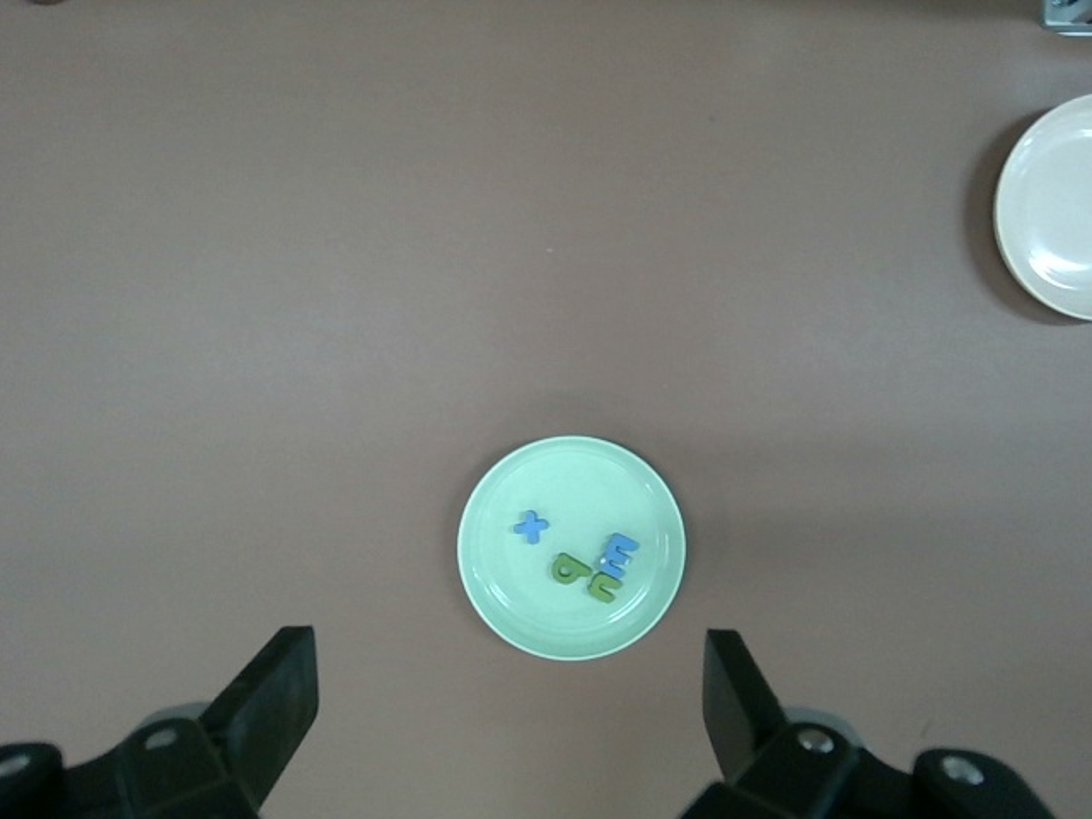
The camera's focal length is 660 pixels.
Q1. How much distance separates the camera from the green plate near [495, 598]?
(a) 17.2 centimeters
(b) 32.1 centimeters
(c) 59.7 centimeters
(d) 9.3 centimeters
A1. (c)

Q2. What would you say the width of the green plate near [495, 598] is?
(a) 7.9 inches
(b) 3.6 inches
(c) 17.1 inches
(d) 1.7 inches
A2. (a)

